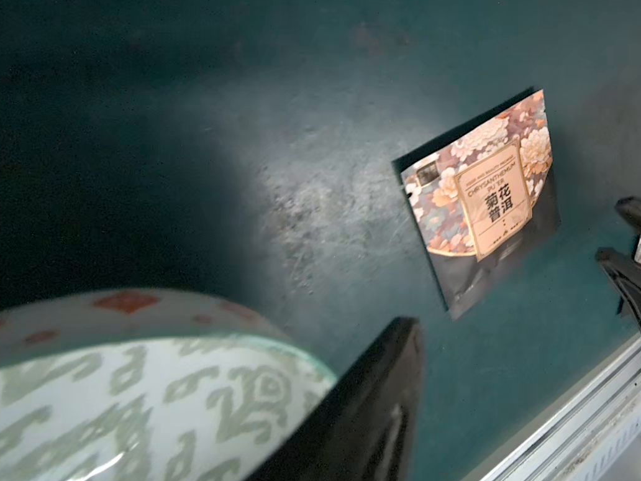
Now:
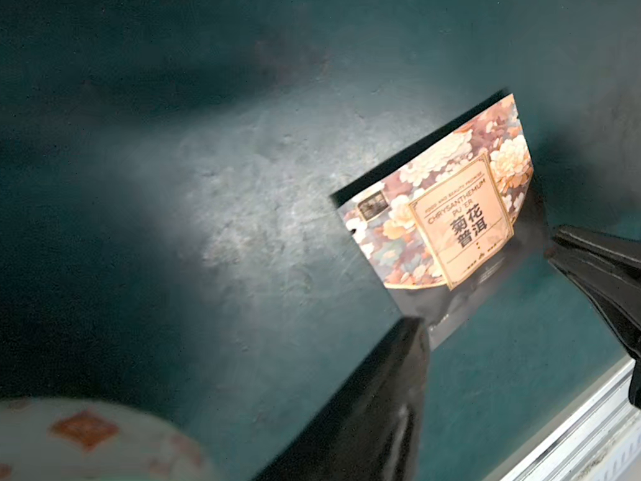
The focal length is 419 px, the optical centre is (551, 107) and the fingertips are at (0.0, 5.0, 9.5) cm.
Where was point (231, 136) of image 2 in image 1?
[332, 98]
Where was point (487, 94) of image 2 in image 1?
[522, 88]
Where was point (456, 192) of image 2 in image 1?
[492, 170]
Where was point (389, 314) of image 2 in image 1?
[425, 278]
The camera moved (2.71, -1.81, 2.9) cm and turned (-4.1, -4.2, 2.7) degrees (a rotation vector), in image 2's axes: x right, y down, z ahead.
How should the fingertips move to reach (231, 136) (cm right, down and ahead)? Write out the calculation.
In image 1: (332, 98)
Lens distortion: small
Corrected for the turn = (332, 98) rotated by (4.1, 4.2, -2.7) degrees = (368, 78)
Shift in x = 368 − 231 = 137 px
Pixels from centre = 368 − 551 = -183 px
Depth = (focal length × move right − pixels from centre × move ahead) ÷ shift = (419 × 2.71 − (-183) × 2.9) ÷ 137 = (1135.49 − (-530.7)) ÷ 137 = 1666.19 ÷ 137 = 12.2 cm
Right of the camera = (x − centre x) × depth ÷ focal length = (231 − 551) × 12.2 ÷ 419 = -9.3 cm
Down from the camera = (y − centre y) × depth ÷ focal length = (136 − 107) × 12.2 ÷ 419 = 0.8 cm
Offset = (right, down, depth) − fingertips = (-9.3, 0.8, 12.2) − (0.0, 5.0, 9.5) = (-9.3, -4.2, 2.7) cm
If I closed now, would that point be between the fingertips? no
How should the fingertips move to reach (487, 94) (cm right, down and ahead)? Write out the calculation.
In image 1: (522, 88)
Lens distortion: small
Corrected for the turn = (522, 88) rotated by (4.1, 4.2, -2.7) degrees = (551, 59)
Shift in x = 551 − 487 = 64 px
Pixels from centre = 551 − 551 = 0 px
Depth = (focal length × move right − pixels from centre × move ahead) ÷ shift = (419 × 2.71 − 0 × 2.9) ÷ 64 = (1135.49 − 0) ÷ 64 = 1135.49 ÷ 64 = 17.7 cm
Right of the camera = (x − centre x) × depth ÷ focal length = (487 − 551) × 17.7 ÷ 419 = -2.7 cm
Down from the camera = (y − centre y) × depth ÷ focal length = (94 − 107) × 17.7 ÷ 419 = -0.5 cm
Offset = (right, down, depth) − fingertips = (-2.7, -0.5, 17.7) − (0.0, 5.0, 9.5) = (-2.7, -5.5, 8.2) cm
If I closed now, would that point be between the fingertips? no
